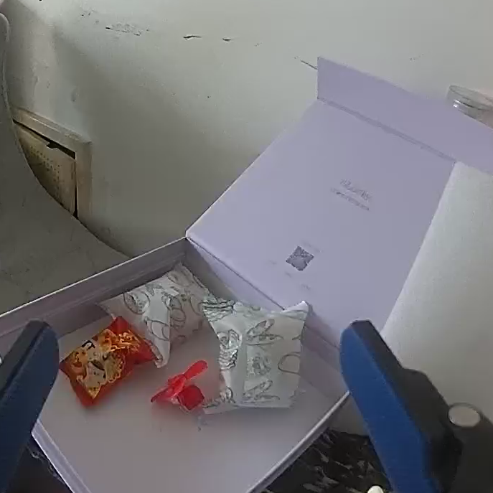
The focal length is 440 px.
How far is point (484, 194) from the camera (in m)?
0.219
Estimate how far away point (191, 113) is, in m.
0.727
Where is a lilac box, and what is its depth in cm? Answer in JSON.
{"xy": [324, 222], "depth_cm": 40.1}
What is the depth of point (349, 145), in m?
0.439
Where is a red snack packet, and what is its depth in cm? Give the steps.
Pixel: (100, 364)
Edge pixels: (90, 338), (121, 380)
Size in the image = sqrt((121 - 90)^2 + (380 - 338)^2) = 52 px
Actual size ≈ 4.2 cm
Depth = focal length * actual size / size in the image = 440 * 4.2 / 52 = 35.5 cm
